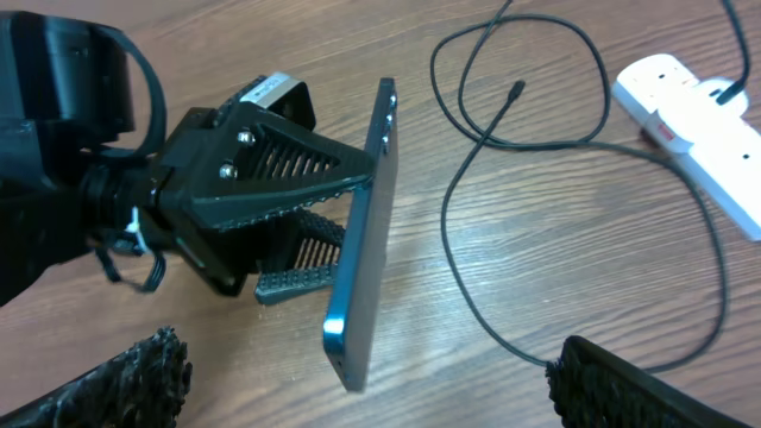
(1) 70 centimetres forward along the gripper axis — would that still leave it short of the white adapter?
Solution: no
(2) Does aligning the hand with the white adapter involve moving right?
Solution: yes
